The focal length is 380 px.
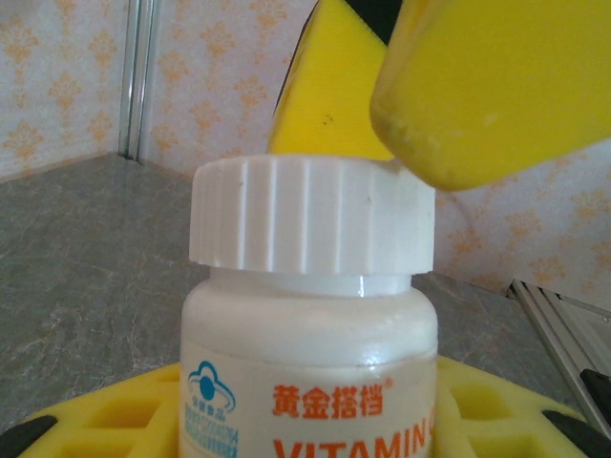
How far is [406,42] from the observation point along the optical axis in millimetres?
41

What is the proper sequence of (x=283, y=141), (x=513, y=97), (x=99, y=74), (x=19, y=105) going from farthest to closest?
1. (x=99, y=74)
2. (x=19, y=105)
3. (x=283, y=141)
4. (x=513, y=97)

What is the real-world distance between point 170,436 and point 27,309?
316 millimetres

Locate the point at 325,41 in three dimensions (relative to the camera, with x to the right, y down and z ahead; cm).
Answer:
(0.7, -5.5, 10.8)

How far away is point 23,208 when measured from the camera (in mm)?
424

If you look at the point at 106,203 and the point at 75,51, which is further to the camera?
the point at 75,51

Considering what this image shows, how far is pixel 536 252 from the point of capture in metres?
0.621

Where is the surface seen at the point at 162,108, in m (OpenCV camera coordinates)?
(-0.247, -0.218, 0.669)

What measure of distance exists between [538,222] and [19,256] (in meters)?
0.699

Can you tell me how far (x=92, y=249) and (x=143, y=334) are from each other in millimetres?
137

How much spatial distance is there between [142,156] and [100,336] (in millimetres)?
487

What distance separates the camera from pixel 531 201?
0.592 meters

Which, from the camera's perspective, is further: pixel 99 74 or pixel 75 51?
pixel 99 74

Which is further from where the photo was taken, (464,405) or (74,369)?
(74,369)

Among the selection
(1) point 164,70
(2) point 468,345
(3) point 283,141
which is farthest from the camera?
(1) point 164,70

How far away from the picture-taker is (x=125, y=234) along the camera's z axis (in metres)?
0.436

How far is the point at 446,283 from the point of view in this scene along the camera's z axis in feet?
1.827

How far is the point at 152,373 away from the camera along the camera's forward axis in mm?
76

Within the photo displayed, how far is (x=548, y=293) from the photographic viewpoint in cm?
62.8

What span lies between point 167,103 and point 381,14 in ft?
2.062

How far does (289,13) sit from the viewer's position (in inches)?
22.32

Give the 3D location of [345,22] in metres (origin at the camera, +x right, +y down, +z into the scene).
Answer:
(0.013, -0.062, 0.111)

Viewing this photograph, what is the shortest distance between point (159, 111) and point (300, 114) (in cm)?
64.8
